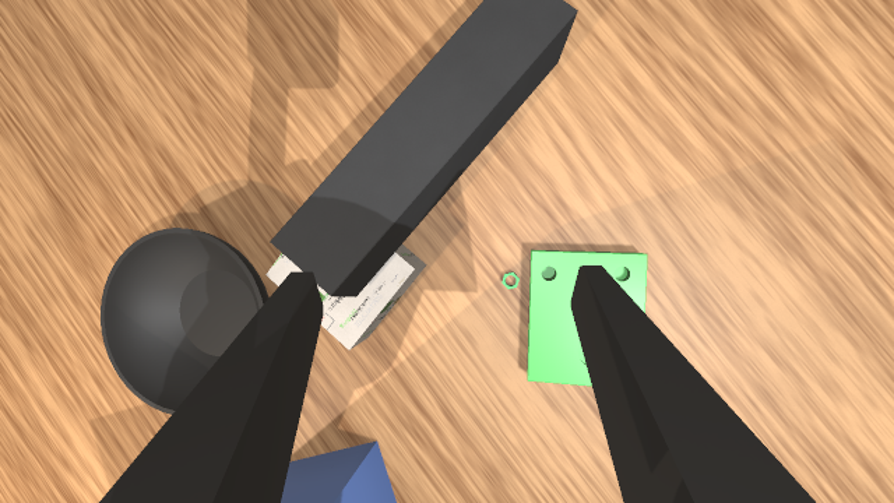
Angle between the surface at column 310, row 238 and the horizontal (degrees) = 12
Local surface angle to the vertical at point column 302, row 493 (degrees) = 0
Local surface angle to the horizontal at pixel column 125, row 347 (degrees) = 68
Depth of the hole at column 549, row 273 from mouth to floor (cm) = 1.5
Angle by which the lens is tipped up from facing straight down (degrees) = 11
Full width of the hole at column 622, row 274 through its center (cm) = 0.9
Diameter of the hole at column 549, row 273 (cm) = 0.9
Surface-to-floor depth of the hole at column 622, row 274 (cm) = 0.7
